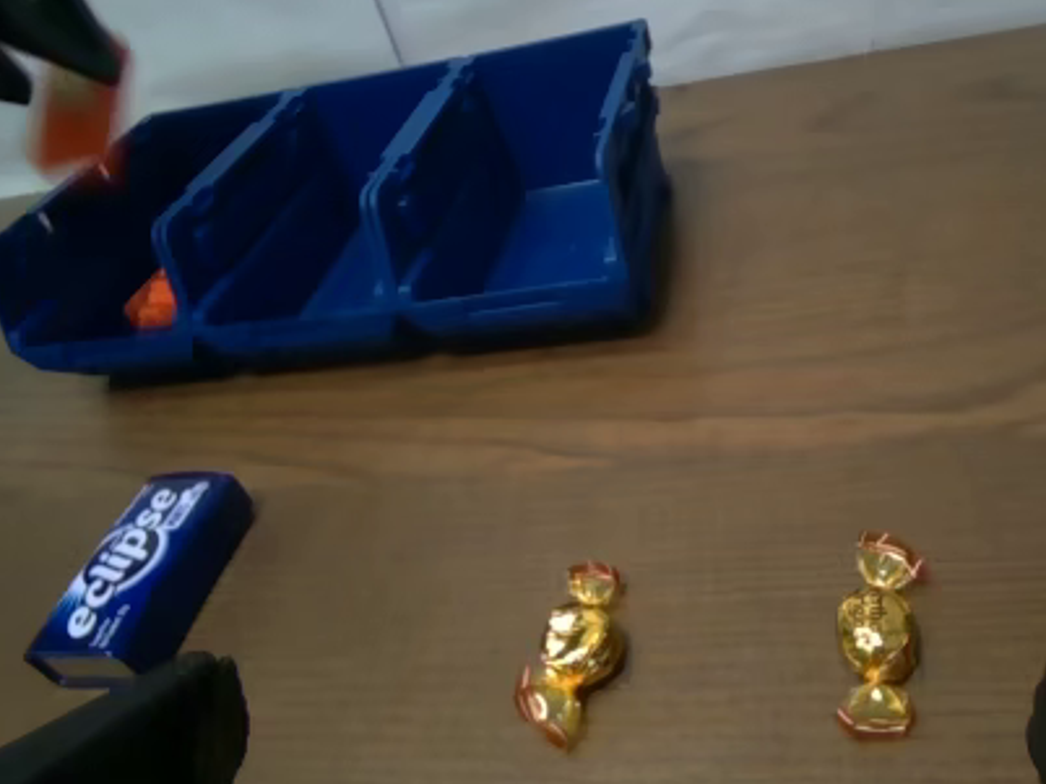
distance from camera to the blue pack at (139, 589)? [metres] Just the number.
0.280
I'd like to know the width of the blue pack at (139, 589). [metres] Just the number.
0.042
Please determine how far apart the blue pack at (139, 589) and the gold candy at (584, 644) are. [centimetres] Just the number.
15.5
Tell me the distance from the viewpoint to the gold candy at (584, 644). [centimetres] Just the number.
24.2
